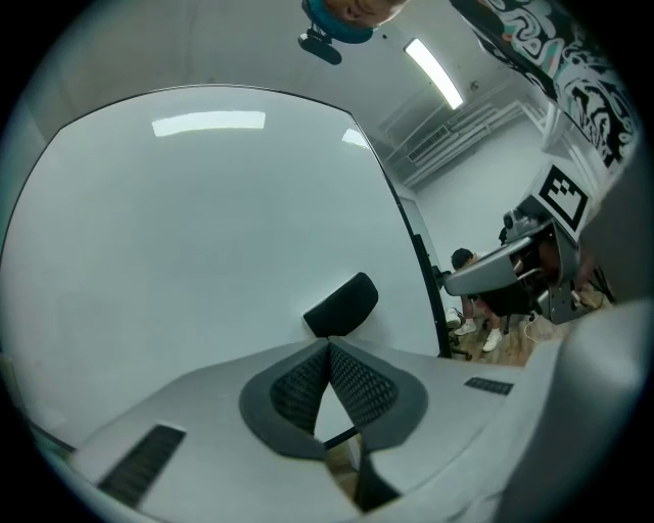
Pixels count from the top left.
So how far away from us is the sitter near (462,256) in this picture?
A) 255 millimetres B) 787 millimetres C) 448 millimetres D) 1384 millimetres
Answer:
D
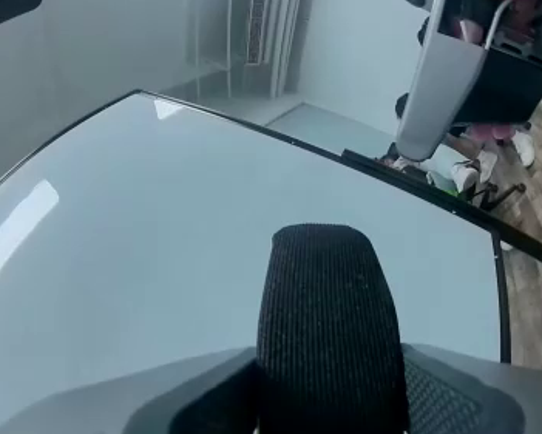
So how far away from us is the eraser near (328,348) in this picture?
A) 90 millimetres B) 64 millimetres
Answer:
A
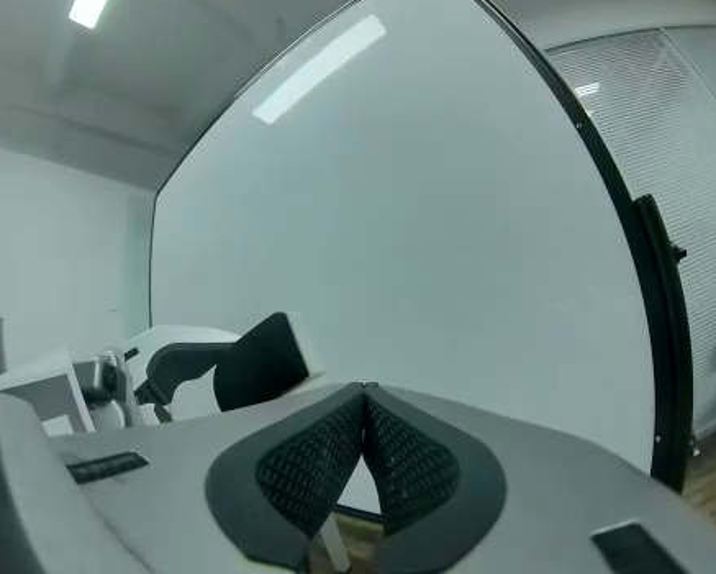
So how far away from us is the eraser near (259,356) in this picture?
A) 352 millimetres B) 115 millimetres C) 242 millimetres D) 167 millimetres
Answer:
D
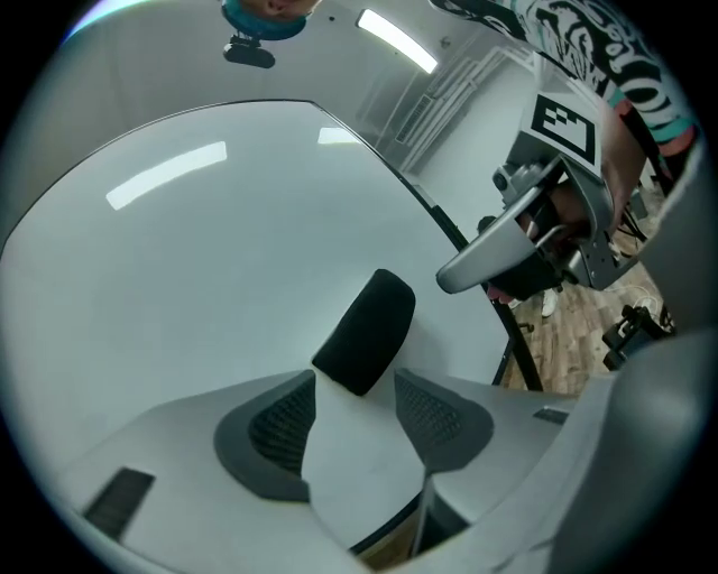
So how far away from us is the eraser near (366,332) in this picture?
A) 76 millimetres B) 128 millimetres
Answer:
B
